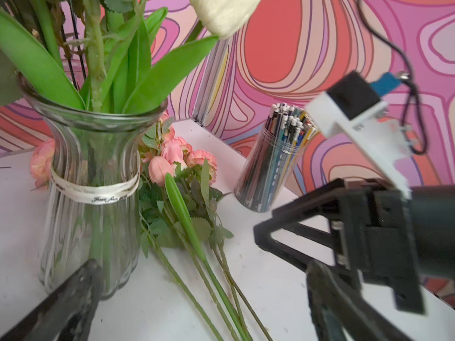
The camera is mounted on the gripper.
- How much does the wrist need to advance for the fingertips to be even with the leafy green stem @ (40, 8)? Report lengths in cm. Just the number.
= 6.9
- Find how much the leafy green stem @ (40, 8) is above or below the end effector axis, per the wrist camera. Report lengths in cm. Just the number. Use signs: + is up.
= +9.8
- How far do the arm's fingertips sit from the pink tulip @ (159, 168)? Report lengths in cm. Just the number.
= 24.3
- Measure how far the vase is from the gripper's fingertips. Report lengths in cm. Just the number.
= 14.3
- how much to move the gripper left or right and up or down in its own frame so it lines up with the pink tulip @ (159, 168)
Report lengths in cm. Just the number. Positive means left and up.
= +6.2, -8.6
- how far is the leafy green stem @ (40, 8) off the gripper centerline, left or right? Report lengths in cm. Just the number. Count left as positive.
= +8.3
